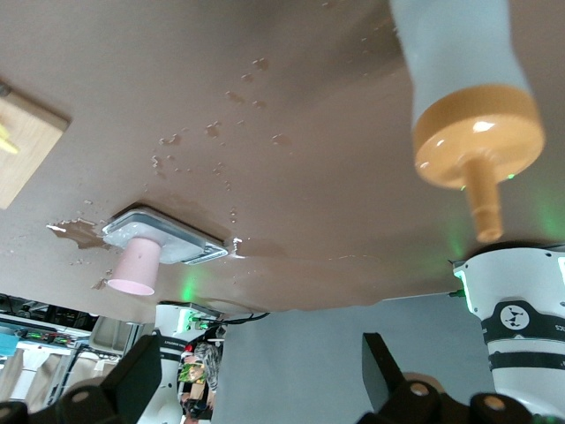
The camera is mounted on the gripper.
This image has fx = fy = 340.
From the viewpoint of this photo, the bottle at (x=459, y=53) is 18.4 centimetres away.
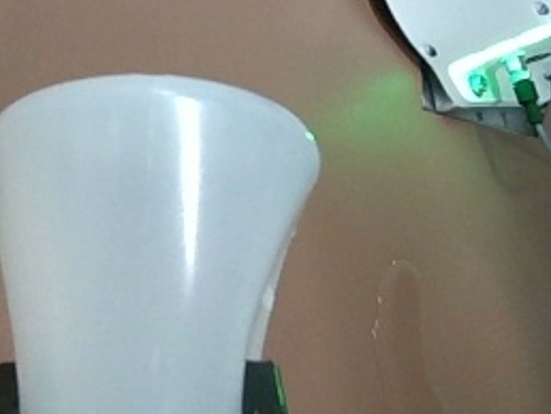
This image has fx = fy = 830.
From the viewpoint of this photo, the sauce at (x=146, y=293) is 13.1 centimetres away.
